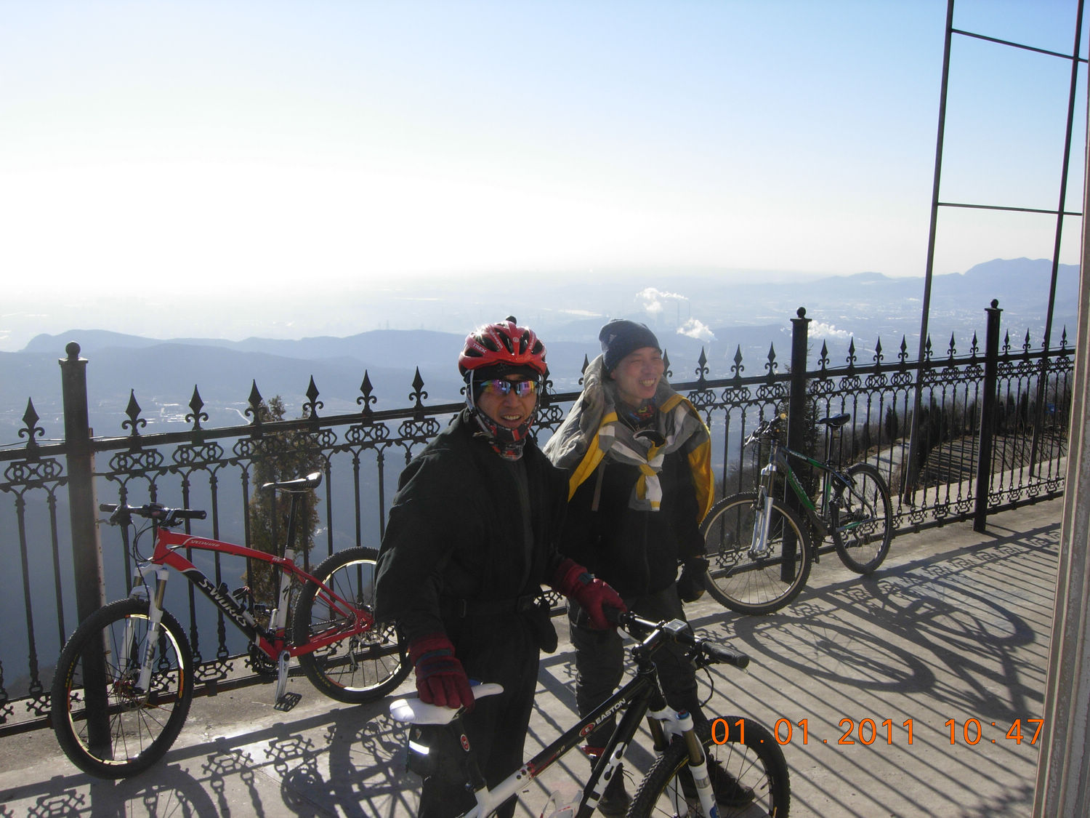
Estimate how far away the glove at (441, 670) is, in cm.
263.0
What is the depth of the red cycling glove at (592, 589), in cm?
318.0
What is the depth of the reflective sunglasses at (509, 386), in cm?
286.0
